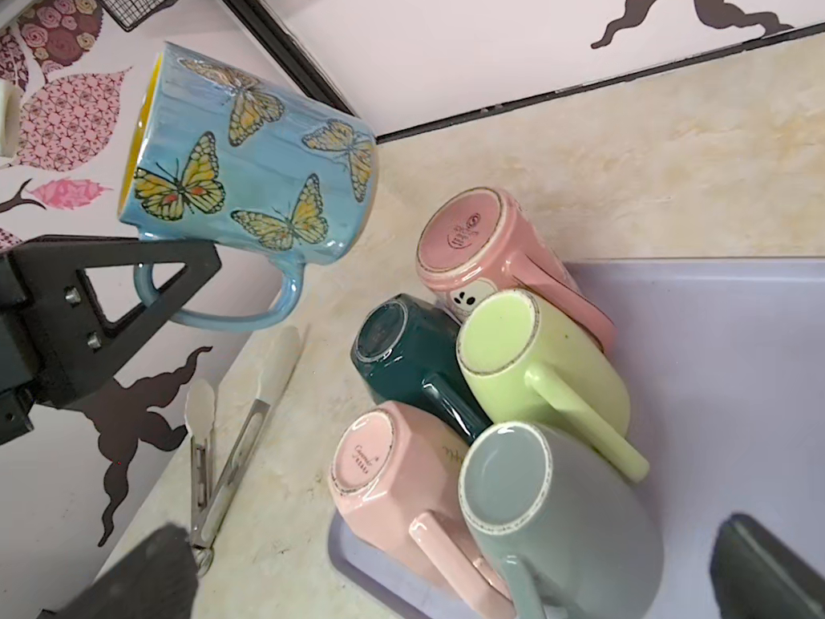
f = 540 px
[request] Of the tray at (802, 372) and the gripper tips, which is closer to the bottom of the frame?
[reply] the gripper tips
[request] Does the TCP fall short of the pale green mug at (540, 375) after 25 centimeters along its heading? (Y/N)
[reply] N
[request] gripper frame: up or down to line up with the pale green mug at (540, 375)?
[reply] down
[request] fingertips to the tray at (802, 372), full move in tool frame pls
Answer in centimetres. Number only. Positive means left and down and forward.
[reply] [-19.9, 11.2, 18.7]
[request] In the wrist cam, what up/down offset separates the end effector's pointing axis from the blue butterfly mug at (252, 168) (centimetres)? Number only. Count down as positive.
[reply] -0.3
